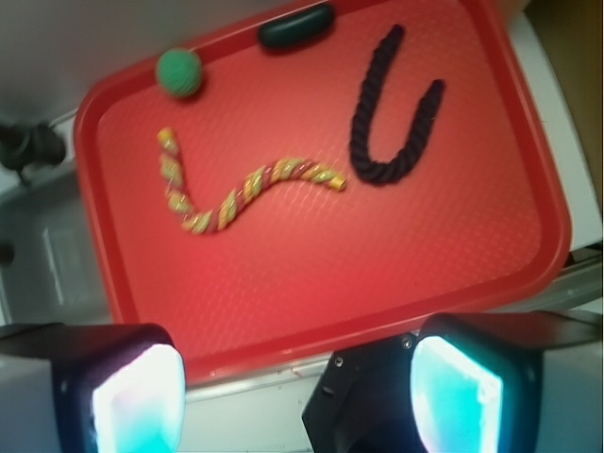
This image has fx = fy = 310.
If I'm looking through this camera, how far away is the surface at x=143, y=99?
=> Its depth is about 0.305 m.
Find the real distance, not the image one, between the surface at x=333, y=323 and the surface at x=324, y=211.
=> 0.099 m or so.
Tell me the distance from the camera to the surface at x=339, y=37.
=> 0.281 m, roughly.
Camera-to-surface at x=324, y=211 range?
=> Close to 0.278 m.
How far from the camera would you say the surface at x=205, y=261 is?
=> The surface at x=205, y=261 sits about 0.292 m away.
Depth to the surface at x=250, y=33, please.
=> I'd say 0.281 m.
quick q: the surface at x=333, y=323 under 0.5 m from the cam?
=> yes
